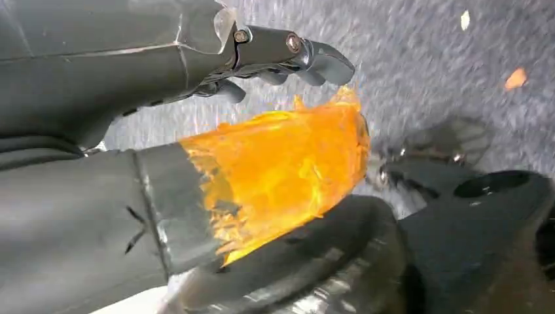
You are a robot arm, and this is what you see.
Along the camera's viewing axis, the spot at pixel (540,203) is 15.8 cm out.
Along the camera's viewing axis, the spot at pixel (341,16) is 54.5 cm out.
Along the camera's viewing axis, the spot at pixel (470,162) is 47.6 cm out.
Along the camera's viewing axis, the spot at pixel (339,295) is 8.9 cm out.
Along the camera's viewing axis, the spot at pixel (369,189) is 59.7 cm out.
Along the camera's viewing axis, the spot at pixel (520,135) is 44.7 cm out.
